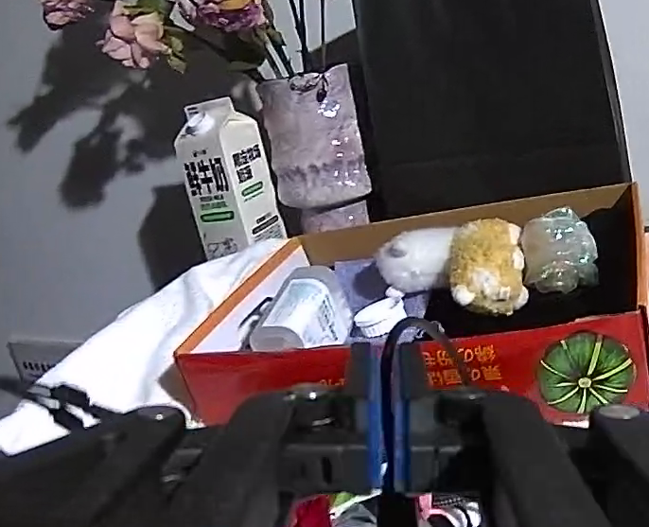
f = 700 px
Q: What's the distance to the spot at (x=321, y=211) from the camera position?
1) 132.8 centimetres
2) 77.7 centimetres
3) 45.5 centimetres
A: 2
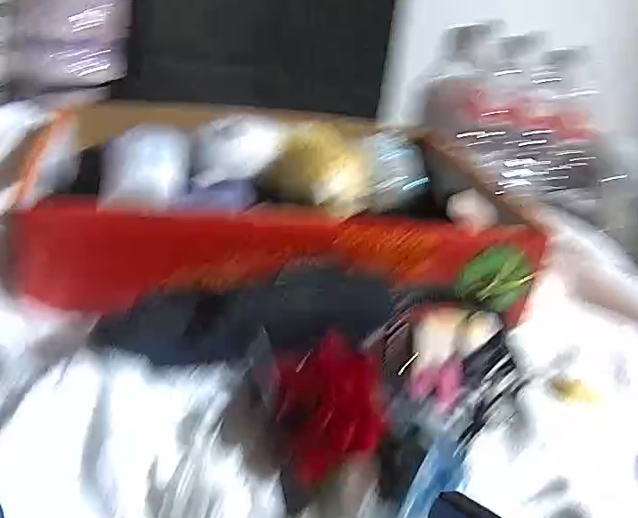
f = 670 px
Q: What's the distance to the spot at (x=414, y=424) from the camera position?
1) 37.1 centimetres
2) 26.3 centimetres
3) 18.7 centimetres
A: 2
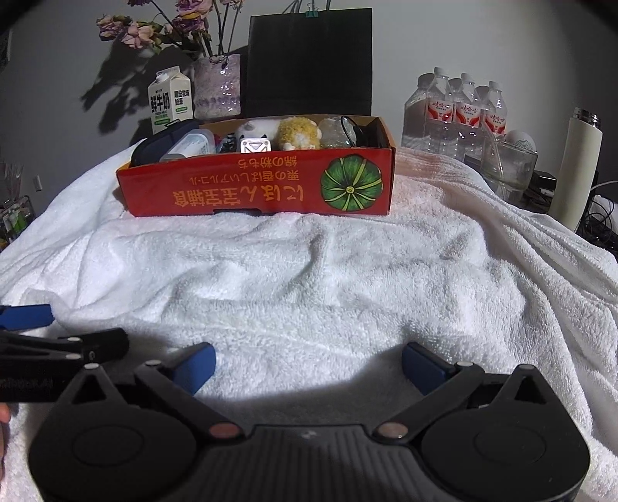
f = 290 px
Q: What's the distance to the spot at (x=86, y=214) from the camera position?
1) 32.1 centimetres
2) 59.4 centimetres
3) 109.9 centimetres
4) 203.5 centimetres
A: 1
